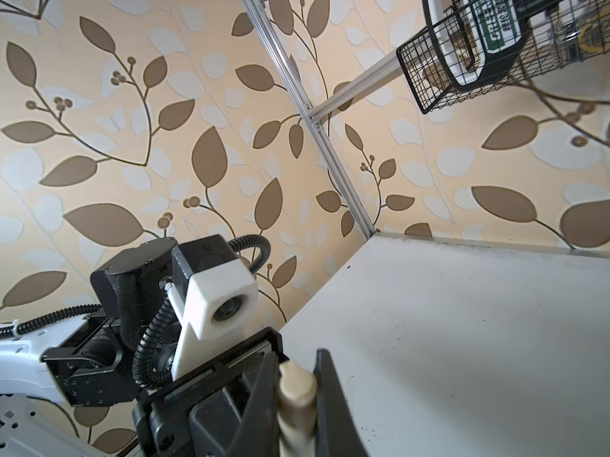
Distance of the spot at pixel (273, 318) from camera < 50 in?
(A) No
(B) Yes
(B)
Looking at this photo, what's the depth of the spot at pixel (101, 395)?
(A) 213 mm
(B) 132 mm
(A)
